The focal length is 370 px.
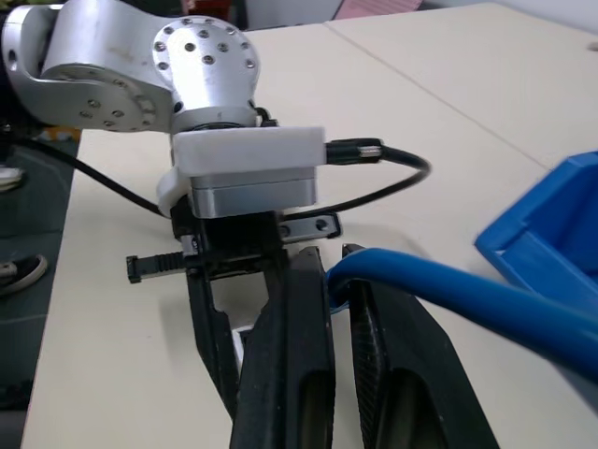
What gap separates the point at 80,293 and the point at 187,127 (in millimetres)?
132

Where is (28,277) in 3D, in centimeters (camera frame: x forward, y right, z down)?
(98.8, -72.4, 13.6)

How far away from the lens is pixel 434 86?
463mm

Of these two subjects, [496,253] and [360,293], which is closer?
[360,293]

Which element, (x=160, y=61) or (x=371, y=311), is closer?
(x=371, y=311)

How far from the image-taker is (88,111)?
202mm

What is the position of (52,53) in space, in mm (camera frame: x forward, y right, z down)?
(177, -118, -84)

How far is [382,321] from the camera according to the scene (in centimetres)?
6.7

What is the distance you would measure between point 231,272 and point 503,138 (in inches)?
12.61

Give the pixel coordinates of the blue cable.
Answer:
(448, 291)

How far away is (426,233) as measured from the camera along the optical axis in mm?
263

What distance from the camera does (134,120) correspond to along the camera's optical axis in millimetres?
207

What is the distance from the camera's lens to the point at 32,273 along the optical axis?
0.994m

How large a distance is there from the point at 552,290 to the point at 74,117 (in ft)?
0.872

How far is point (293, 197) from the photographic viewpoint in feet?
0.440

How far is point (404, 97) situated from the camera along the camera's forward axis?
0.437 metres

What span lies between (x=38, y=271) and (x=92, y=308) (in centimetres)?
98.2
